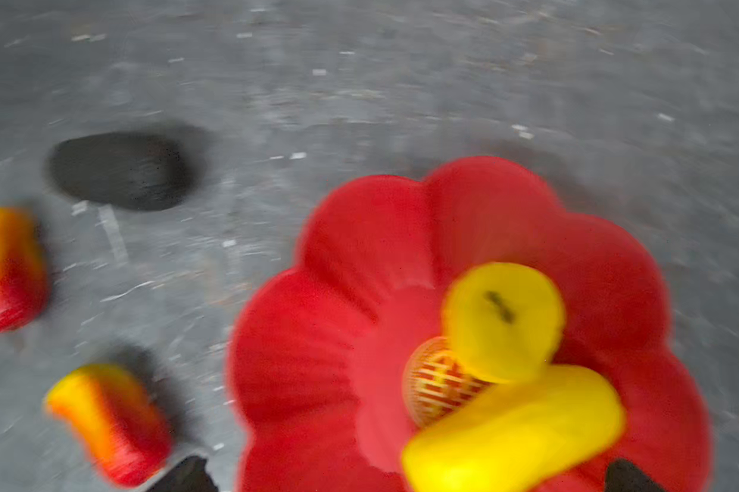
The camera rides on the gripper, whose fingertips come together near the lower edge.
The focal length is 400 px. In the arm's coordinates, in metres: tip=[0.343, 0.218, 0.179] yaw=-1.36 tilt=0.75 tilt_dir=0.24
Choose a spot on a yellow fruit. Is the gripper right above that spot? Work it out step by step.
Yellow fruit: pixel (530, 429)
Where the gripper would land: (419, 405)
Error right in the image ≈ 0.057 m
Error up in the image ≈ -0.007 m
Image right, in the arm's axes = (cos(yaw), sin(yaw)) = (cos(-1.36), sin(-1.36)) = (0.209, -0.978)
Image up, in the arm's axes = (-sin(yaw), cos(yaw)) = (0.978, 0.209)
Move = error right × image right + error up × image up = 0.057 × (0.209, -0.978) + (-0.007) × (0.978, 0.209) = (0.005, -0.057) m
Target = tip + move = (0.343, 0.218) + (0.005, -0.057) = (0.348, 0.161) m
Distance to move = √(0.005² + (-0.057)²) = 0.057 m
Lined up (within 0.02 m)? 0.057 ≥ 0.02, so no
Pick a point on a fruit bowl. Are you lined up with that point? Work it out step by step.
Fruit bowl: pixel (335, 330)
Where the gripper would land: (419, 405)
Error right in the image ≈ -0.053 m
Error up in the image ≈ 0.043 m
Image right, in the arm's axes = (cos(yaw), sin(yaw)) = (cos(-1.36), sin(-1.36)) = (0.209, -0.978)
Image up, in the arm's axes = (-sin(yaw), cos(yaw)) = (0.978, 0.209)
Move = error right × image right + error up × image up = -0.053 × (0.209, -0.978) + 0.043 × (0.978, 0.209) = (0.031, 0.061) m
Target = tip + move = (0.343, 0.218) + (0.031, 0.061) = (0.374, 0.279) m
Distance to move = √(0.031² + 0.061²) = 0.068 m
Lined up (within 0.02 m)? 0.068 ≥ 0.02, so no
